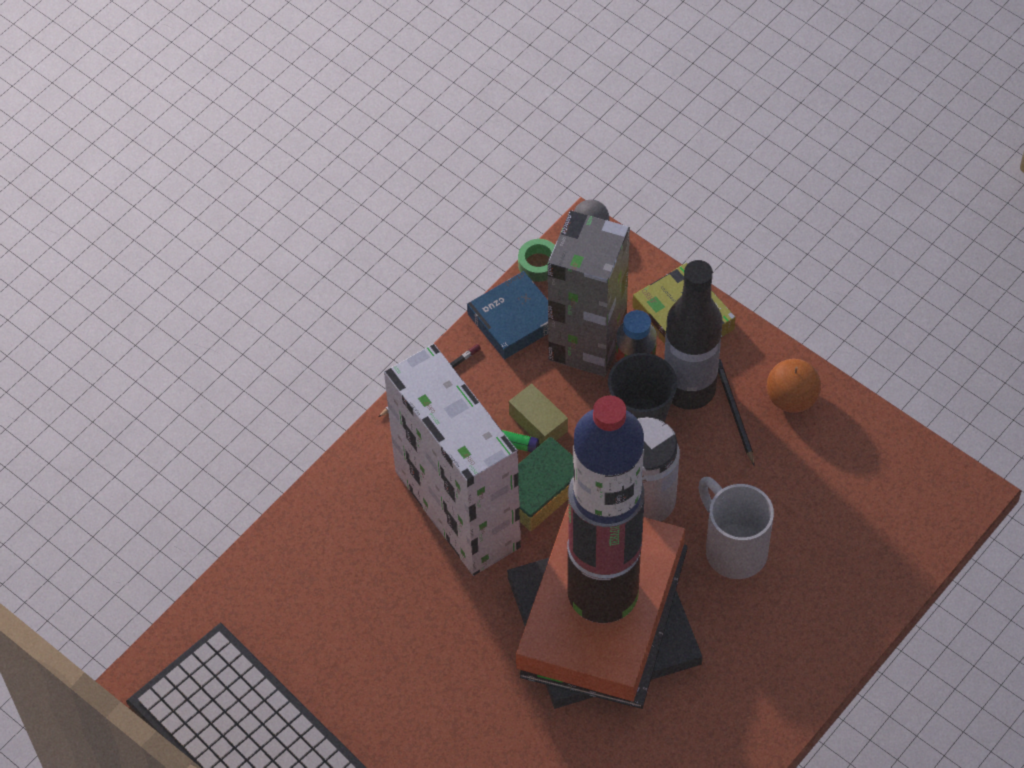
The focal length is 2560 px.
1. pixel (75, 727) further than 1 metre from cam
Yes.
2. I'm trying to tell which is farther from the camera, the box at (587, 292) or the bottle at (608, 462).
box
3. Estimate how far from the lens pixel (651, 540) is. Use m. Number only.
2.70
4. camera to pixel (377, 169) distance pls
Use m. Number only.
3.99
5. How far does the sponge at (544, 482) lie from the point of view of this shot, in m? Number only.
2.77
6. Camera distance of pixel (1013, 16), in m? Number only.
4.13
